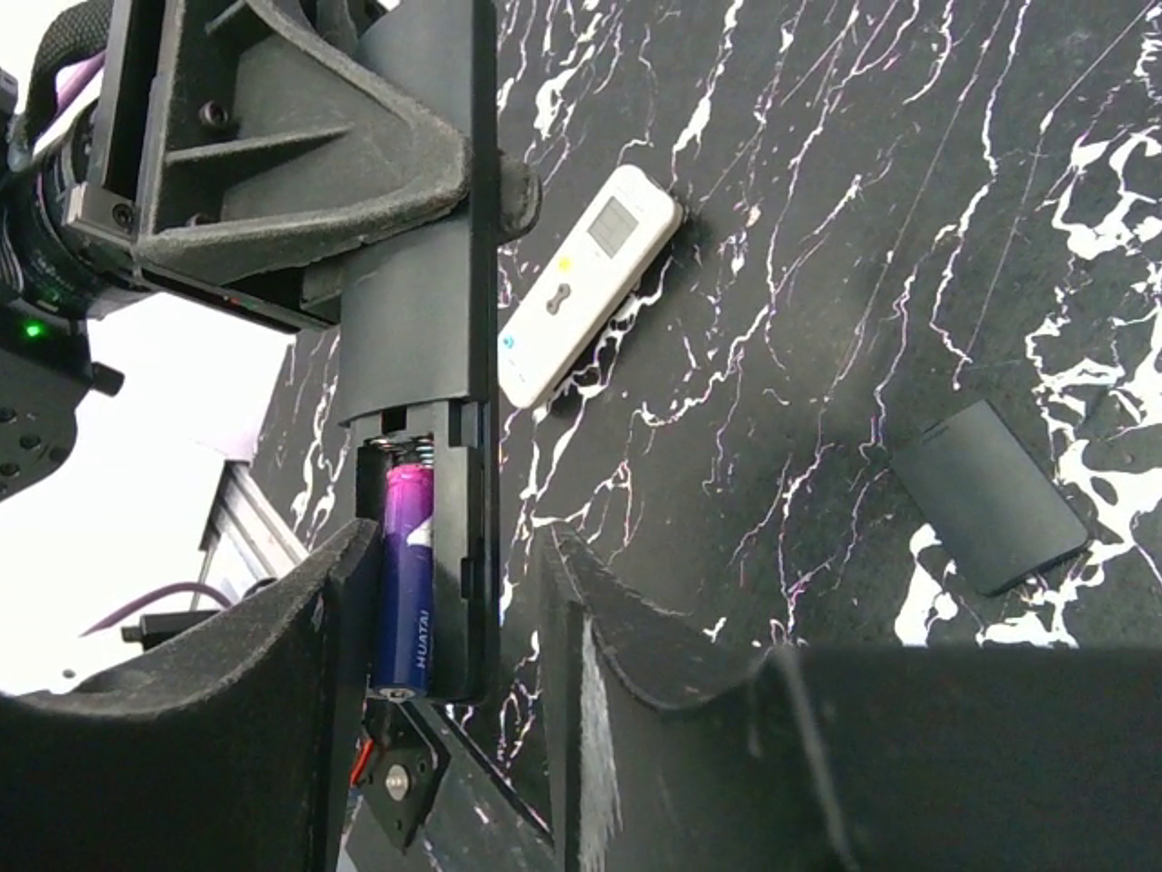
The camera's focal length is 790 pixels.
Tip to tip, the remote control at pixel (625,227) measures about 13 centimetres.
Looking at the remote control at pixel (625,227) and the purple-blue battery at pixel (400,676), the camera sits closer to the purple-blue battery.
